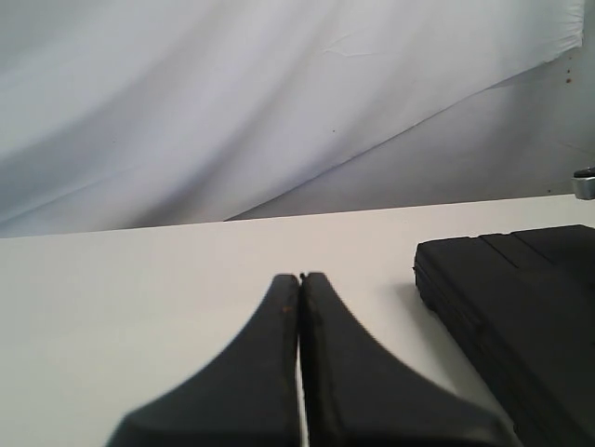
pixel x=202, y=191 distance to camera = 99 cm
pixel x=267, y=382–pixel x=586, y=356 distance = 33 cm
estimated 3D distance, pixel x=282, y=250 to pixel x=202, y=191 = 42 cm
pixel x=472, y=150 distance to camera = 102 cm
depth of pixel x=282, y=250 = 62 cm
